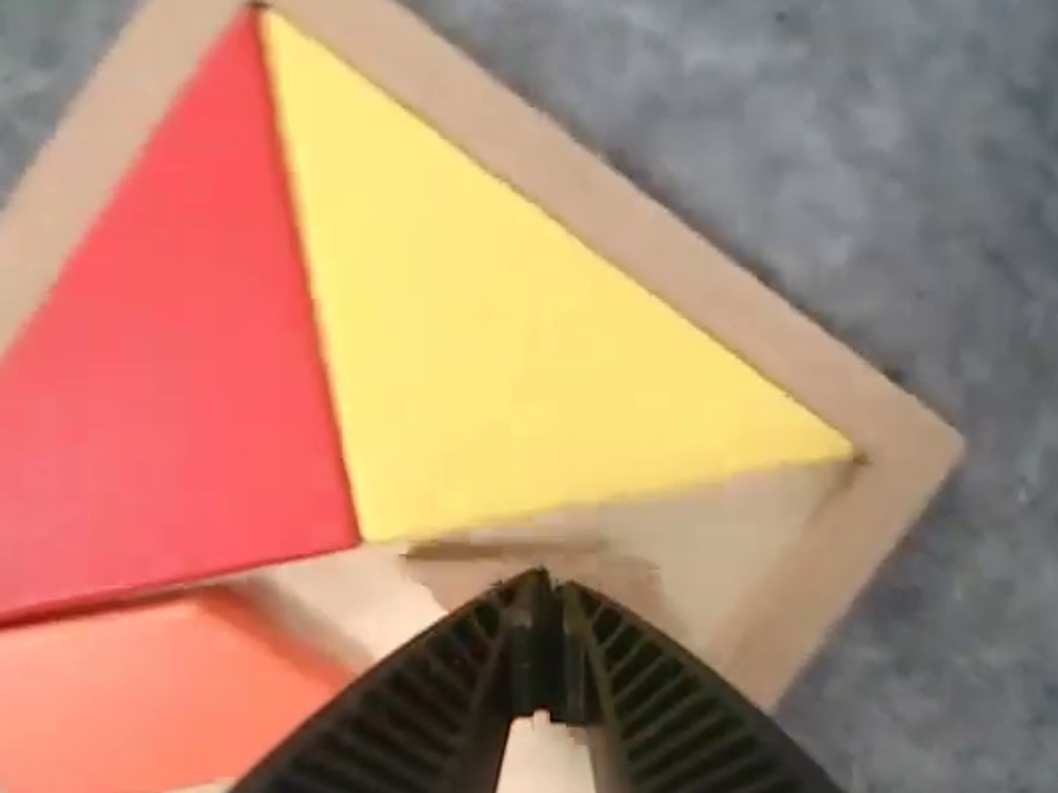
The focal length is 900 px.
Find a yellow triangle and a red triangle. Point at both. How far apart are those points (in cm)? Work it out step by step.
Yellow triangle: pixel (515, 379), depth ~ 11.7 cm
Red triangle: pixel (148, 439), depth ~ 11.3 cm
Gap across the image ~ 4.6 cm
Depth gap = 11.7 - 11.3 = 0.4 cm
Distance = sqrt(gap across the image**2 + depth gap**2) = sqrt(4.6**2 + 0.4**2) = 4.6 cm
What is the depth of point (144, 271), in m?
0.11
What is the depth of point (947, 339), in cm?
13.2
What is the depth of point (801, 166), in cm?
12.6
